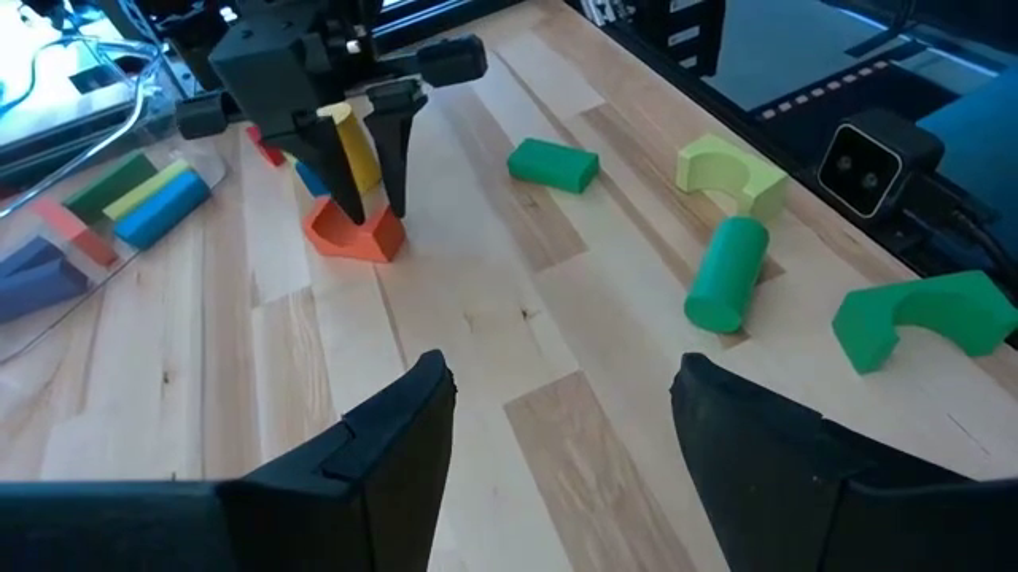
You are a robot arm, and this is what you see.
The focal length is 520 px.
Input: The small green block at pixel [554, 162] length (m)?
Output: close to 0.064 meters
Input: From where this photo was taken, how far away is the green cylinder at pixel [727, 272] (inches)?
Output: Roughly 10.4 inches.
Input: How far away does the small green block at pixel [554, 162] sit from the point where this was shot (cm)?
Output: 36.2 centimeters, roughly.
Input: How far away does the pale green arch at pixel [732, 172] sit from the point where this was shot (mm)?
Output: Looks like 317 millimeters.
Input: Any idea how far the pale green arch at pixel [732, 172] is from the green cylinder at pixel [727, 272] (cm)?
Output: Roughly 8.6 centimeters in a straight line.
